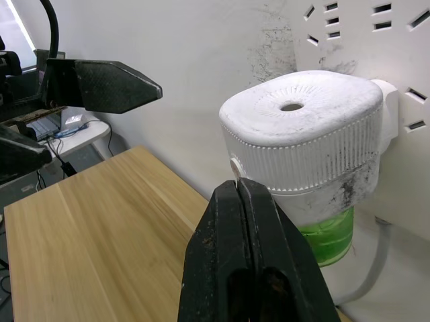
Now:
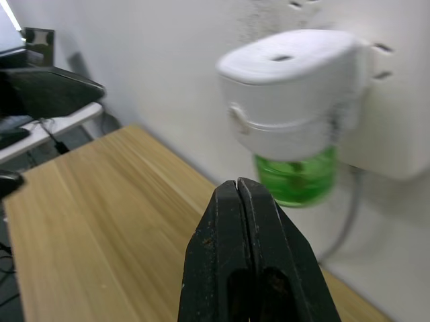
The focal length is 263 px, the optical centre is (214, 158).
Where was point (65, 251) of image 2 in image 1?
[65, 285]
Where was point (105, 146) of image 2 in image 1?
[111, 169]
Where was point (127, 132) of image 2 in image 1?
[134, 154]
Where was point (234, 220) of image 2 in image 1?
on the gripper
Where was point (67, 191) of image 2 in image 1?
[70, 218]
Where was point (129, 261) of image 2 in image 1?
[131, 299]
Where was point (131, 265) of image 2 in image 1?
[133, 304]
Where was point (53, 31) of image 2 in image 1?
[64, 53]
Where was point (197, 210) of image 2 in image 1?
hidden
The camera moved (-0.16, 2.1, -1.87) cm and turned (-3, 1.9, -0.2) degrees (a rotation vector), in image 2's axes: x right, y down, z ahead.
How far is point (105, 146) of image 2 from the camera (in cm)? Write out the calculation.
In image 1: (111, 169)
Lens distortion: small
With the camera's turn undone = (111, 169) rotated by (3, -1.9, 0.2) degrees = (101, 155)
Shift in y = 155 - 146 = 9 px, too small to triangulate
Estimated depth ≈ 57.8 cm
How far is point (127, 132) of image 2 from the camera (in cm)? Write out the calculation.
In image 1: (134, 154)
Lens distortion: small
With the camera's turn undone = (134, 154) rotated by (3, -1.9, 0.2) degrees = (124, 140)
Shift in y = 140 - 132 = 8 px, too small to triangulate
Estimated depth ≈ 61.1 cm
